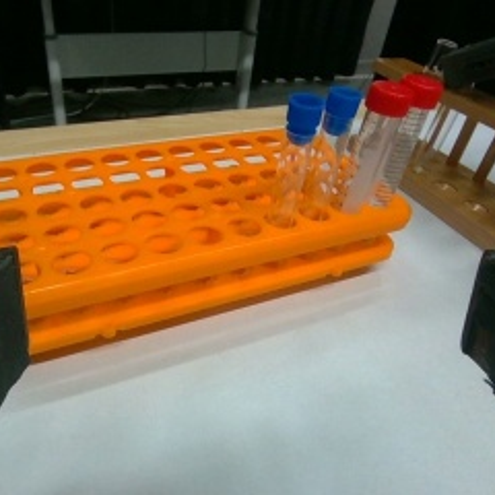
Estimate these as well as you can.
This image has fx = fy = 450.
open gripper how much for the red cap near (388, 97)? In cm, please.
I'd estimate 1.9 centimeters.
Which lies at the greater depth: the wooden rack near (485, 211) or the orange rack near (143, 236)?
The wooden rack, it's more distant.
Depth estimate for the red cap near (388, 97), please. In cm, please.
I'd estimate 20.9 centimeters.
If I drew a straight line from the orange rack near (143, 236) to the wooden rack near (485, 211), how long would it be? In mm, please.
Close to 272 millimeters.
